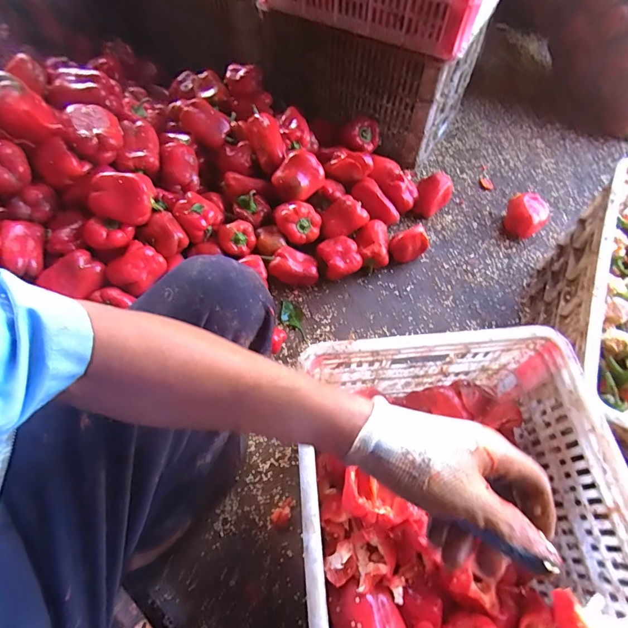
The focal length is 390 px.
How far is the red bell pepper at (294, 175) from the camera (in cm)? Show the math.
Opposite edges: (278, 195), (318, 159)
Physical span ≈ 12.2 cm
Span in pixels = √((318 - 278)² + (195 - 159)²) = 54 px
Depth = focal length × physical span / span in pixels = 390 × 12.2 / 54 = 88.1 cm
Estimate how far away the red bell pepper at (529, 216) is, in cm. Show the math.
Opposite edges: (503, 217), (550, 217)
Physical span ≈ 11.4 cm
Span in pixels = 550 - 503 = 47 px
Depth = focal length × physical span / span in pixels = 390 × 11.4 / 47 = 94.6 cm
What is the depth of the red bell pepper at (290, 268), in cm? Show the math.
Opposite edges: (271, 258), (318, 279)
Physical span ≈ 11.3 cm
Span in pixels = √((318 - 271)² + (279 - 258)²) = 51 px
Depth = focal length × physical span / span in pixels = 390 × 11.3 / 51 = 86.4 cm
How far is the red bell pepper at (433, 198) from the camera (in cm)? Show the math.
Opposite edges: (433, 173), (433, 216)
Physical span ≈ 10.5 cm
Span in pixels = 216 - 173 = 43 px
Depth = focal length × physical span / span in pixels = 390 × 10.5 / 43 = 95.2 cm
